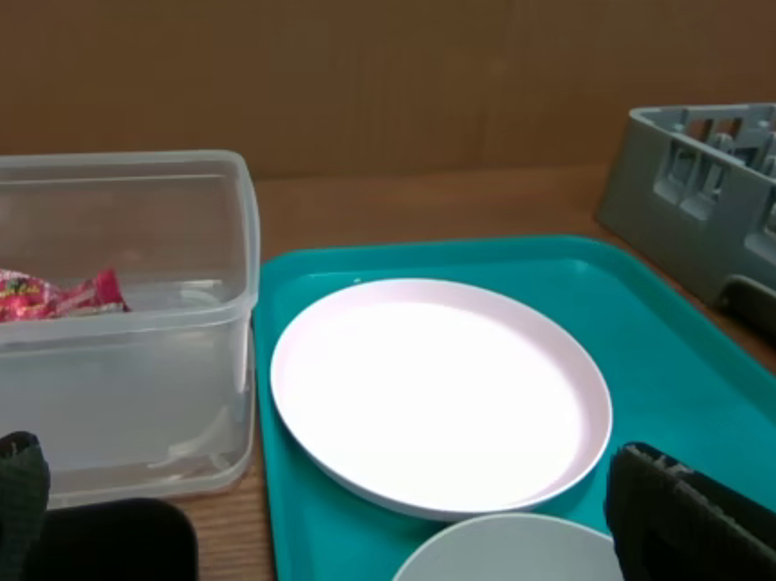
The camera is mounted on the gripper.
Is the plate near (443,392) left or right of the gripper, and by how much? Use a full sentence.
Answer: Lining my fingers up with the plate near (443,392) takes a sideways move of 6.5 cm to the right.
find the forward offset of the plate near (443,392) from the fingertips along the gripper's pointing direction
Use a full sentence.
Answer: Ignoring sideways offset, the plate near (443,392) is ahead of the fingertips along the gripper's axis by 20.0 cm.
